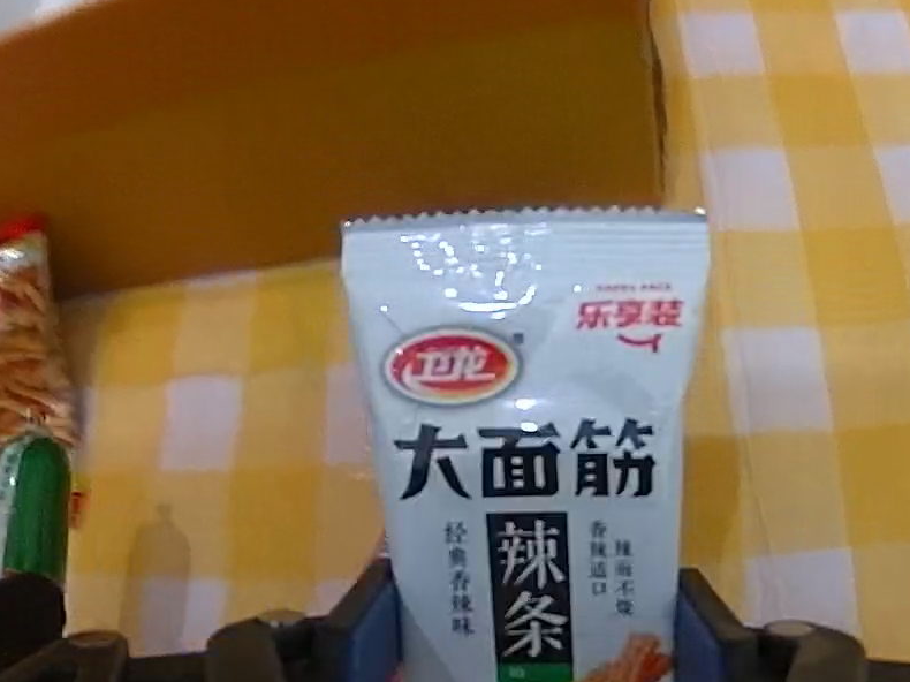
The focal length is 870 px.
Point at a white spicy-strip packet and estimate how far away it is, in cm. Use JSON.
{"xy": [522, 347], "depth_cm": 12.5}
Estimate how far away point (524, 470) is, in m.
0.13
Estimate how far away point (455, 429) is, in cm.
12.6
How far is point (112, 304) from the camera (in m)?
0.27
